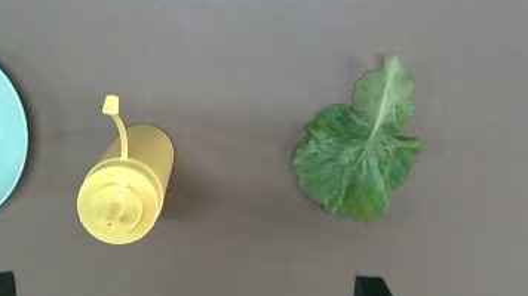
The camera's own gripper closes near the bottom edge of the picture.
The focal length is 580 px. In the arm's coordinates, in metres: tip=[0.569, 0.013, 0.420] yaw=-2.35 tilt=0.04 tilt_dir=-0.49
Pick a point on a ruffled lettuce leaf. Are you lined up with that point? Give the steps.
Ruffled lettuce leaf: pixel (358, 147)
Going straight down, the gripper lands at: (219, 107)
Offset right in the image ≈ 0.138 m
Offset up in the image ≈ -0.040 m
Image right, in the arm's axes = (cos(yaw), sin(yaw)) = (cos(-2.35), sin(-2.35)) = (-0.703, -0.711)
Image up, in the arm's axes = (-sin(yaw), cos(yaw)) = (0.711, -0.703)
Move = offset right × image right + offset up × image up = 0.138 × (-0.703, -0.711) + (-0.040) × (0.711, -0.703) = (-0.125, -0.070) m
New position = tip + move = (0.569, 0.013) + (-0.125, -0.070) = (0.444, -0.057) m
Length of the move = √((-0.125)² + (-0.070)²) = 0.143 m
Lined up (within 0.02 m)? 0.143 ≥ 0.02, so no
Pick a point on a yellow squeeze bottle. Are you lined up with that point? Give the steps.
Yellow squeeze bottle: pixel (125, 187)
Going straight down, the gripper lands at: (219, 107)
Offset right in the image ≈ -0.065 m
Offset up in the image ≈ -0.036 m
Image right, in the arm's axes = (cos(yaw), sin(yaw)) = (cos(-2.35), sin(-2.35)) = (-0.703, -0.711)
Image up, in the arm's axes = (-sin(yaw), cos(yaw)) = (0.711, -0.703)
Move = offset right × image right + offset up × image up = -0.065 × (-0.703, -0.711) + (-0.036) × (0.711, -0.703) = (0.020, 0.072) m
New position = tip + move = (0.569, 0.013) + (0.020, 0.072) = (0.589, 0.085) m
Length of the move = √(0.020² + 0.072²) = 0.075 m
Lined up (within 0.02 m)? 0.075 ≥ 0.02, so no
